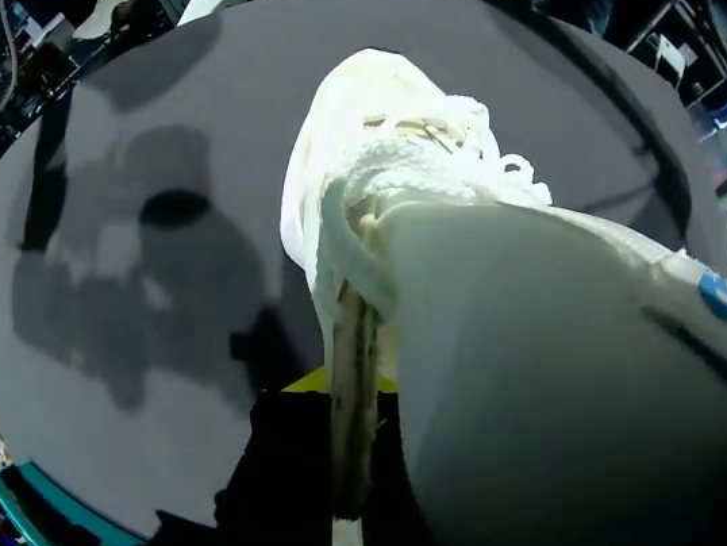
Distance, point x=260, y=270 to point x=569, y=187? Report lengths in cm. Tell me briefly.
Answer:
That's roughly 24 centimeters.
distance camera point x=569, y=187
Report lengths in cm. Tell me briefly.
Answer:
Maybe 18 centimeters.
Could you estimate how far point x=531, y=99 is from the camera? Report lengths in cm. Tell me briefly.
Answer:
Depth: 19 centimeters.
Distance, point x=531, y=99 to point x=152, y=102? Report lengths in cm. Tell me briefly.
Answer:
Best guess: 35 centimeters.
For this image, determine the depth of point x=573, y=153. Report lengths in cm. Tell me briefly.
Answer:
Around 19 centimeters.
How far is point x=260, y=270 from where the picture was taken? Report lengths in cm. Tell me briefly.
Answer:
Depth: 17 centimeters.
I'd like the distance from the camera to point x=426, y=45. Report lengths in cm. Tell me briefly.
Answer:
Somewhere near 19 centimeters.
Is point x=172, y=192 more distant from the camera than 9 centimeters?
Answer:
yes
